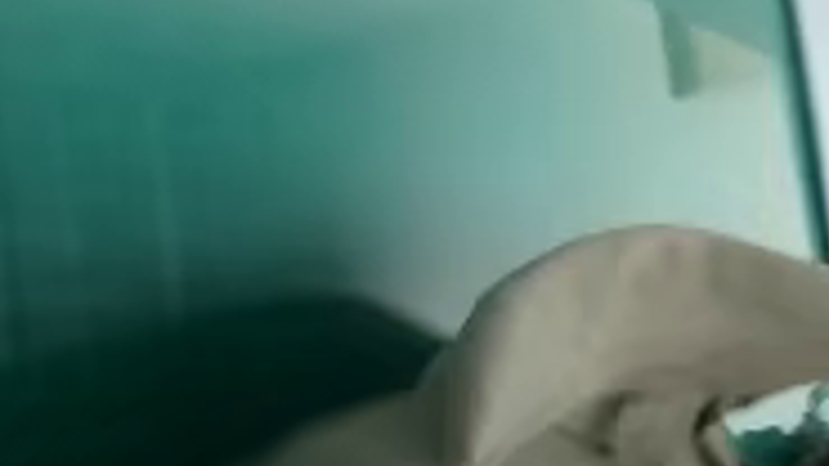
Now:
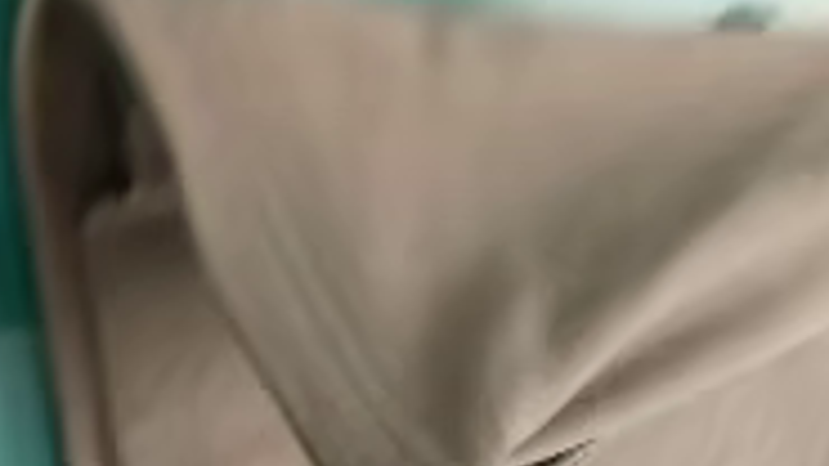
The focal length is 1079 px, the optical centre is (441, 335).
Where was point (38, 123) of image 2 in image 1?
out of view
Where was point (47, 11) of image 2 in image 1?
out of view
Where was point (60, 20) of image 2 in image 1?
out of view
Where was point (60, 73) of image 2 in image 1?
out of view
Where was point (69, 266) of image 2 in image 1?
out of view
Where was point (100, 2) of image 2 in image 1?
out of view
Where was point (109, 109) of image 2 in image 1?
out of view
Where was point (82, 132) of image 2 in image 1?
out of view
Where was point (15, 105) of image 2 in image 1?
out of view
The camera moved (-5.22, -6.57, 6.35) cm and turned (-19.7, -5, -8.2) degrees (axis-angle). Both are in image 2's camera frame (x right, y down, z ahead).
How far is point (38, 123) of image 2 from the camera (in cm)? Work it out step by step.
Match in image 1: out of view, so can't triangulate
Depth by eye ≈ 20.5 cm
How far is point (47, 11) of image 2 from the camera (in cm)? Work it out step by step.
Match in image 1: out of view, so can't triangulate
Depth by eye ≈ 20.2 cm
